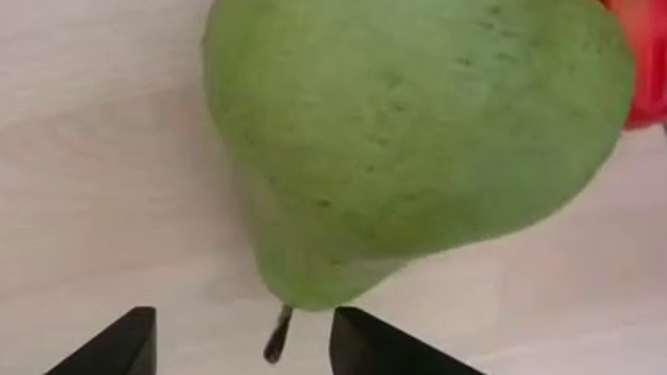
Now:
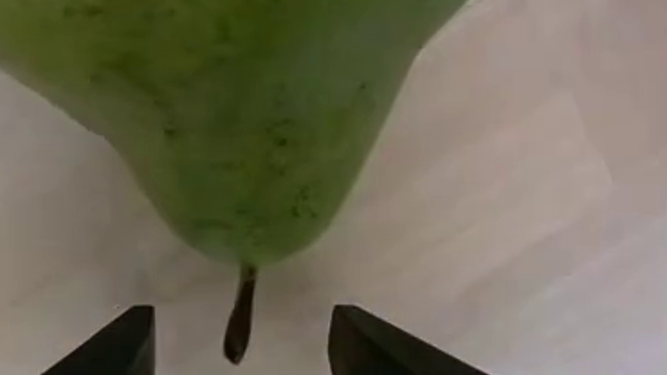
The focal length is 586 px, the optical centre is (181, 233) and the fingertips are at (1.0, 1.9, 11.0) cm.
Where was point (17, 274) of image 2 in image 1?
[125, 256]
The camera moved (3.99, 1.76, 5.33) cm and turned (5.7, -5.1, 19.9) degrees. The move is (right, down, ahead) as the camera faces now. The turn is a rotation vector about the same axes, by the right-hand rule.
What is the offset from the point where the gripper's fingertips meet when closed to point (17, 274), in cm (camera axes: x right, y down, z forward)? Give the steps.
In image 1: (125, 256)
Lens distortion: small
Without the rotation = (125, 256) rotated by (-5.7, 5.1, -19.9) degrees = (197, 322)
Shift in x = 197 - 17 = 180 px
Pixels from centre = 197 - 181 = 16 px
Depth = (focal length * move right - pixels from centre * move ahead) / shift = (586 * 3.99 - 16 * 5.33) / 180 = (2338.14 - 85.28) / 180 = 2252.86 / 180 = 12.5 cm
Right of the camera = (x - centre x) * depth / focal length = (17 - 181) * 12.5 / 586 = -3.5 cm
Down from the camera = (y - centre y) * depth / focal length = (274 - 233) * 12.5 / 586 = 0.9 cm
From the fingertips = (right, down, depth) - fingertips = (-3.5, 0.9, 12.5) - (1.0, 1.9, 11.0) = (-4.5, -1.0, 1.5) cm
Would the fingertips close on that exact spot? no
